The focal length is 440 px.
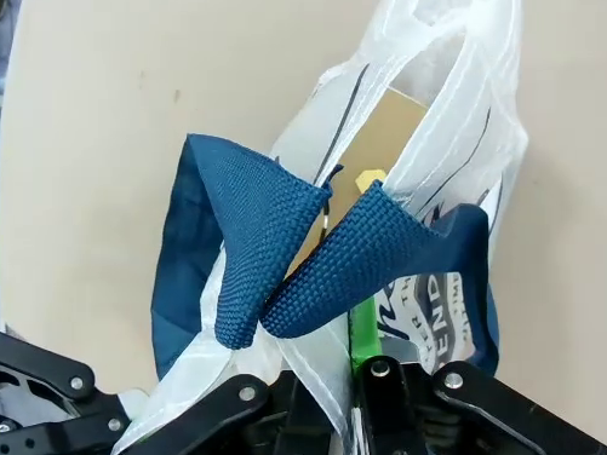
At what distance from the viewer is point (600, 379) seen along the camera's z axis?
30.7cm

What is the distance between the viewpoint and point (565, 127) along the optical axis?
12.33 inches

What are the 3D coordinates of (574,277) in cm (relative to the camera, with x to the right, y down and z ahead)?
(22.4, 4.3, 31.7)

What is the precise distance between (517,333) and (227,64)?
393mm

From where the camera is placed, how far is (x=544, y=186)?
326 mm

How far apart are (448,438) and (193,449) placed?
2.36 inches

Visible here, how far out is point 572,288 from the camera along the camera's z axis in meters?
0.319

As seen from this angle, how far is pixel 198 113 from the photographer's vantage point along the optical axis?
0.471 metres

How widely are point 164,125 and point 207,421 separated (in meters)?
0.458

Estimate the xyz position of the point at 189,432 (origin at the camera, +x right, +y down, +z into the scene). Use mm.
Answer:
(-24, 44, 86)

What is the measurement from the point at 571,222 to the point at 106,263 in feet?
1.764

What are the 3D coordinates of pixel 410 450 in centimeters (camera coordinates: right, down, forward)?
(2.0, 4.3, 7.5)

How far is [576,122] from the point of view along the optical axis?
0.308 meters

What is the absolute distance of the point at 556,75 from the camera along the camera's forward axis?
311 mm

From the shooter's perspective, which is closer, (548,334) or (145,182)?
(548,334)

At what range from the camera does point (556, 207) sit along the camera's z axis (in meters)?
0.322

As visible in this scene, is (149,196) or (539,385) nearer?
(539,385)

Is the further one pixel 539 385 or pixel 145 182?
pixel 145 182

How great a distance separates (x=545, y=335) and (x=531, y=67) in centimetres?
22.7

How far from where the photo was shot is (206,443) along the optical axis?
83 mm

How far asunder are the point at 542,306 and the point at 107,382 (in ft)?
1.838
